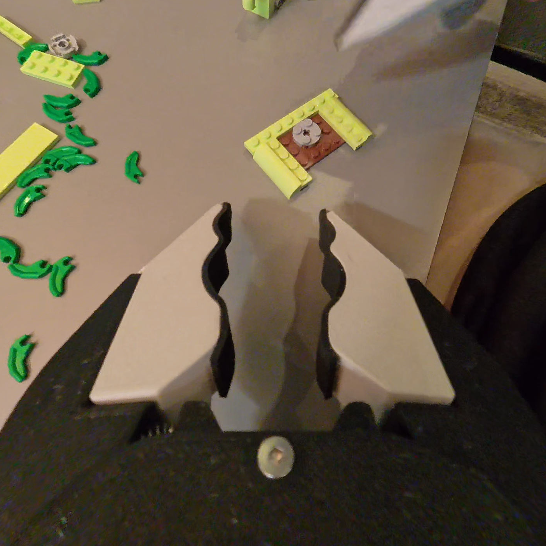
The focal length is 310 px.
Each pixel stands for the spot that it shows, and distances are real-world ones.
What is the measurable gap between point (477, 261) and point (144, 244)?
175 millimetres

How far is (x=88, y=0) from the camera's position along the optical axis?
189 millimetres

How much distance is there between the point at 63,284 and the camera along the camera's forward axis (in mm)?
155

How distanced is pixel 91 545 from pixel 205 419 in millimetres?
21

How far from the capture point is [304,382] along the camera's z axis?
5.89 inches

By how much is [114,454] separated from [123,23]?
0.797 feet

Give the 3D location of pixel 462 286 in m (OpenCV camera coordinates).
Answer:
(0.100, 0.006, 0.164)

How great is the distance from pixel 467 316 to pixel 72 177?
215mm

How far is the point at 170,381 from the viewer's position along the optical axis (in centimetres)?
6.8

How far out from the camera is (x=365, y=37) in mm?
122

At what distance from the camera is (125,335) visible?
78mm

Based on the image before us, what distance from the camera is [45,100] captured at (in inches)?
6.88

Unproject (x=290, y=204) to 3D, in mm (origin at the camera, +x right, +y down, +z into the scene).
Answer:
(10, -39, 167)

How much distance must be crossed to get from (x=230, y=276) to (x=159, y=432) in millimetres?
97

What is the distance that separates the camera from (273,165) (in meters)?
0.163

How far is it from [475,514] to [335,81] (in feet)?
0.683

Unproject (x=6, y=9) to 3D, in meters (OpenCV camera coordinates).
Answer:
(-0.169, -0.168, 0.187)

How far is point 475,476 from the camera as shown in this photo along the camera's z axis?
5.4cm
